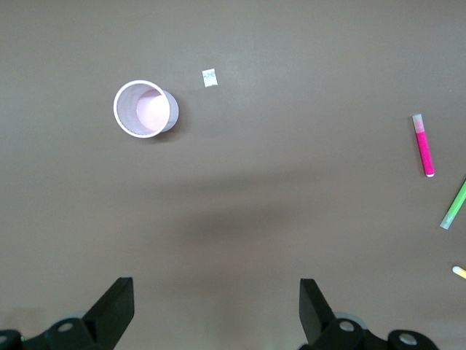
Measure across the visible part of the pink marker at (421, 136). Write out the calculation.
Actual size: about 13.0 cm
Edges: (416, 114), (430, 176)
Apparent size = sqrt((430 - 416)^2 + (176 - 114)^2) = 64 px
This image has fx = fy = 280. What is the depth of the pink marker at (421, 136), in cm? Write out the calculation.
Distance = focal length * actual size / apparent size = 280 * 13.0 / 64 = 56.9 cm
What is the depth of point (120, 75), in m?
0.531
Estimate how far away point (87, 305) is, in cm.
63.2
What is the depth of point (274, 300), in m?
0.637
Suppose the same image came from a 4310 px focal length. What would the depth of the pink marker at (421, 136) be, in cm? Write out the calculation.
Distance = focal length * actual size / apparent size = 4310 * 13.0 / 64 = 875.5 cm
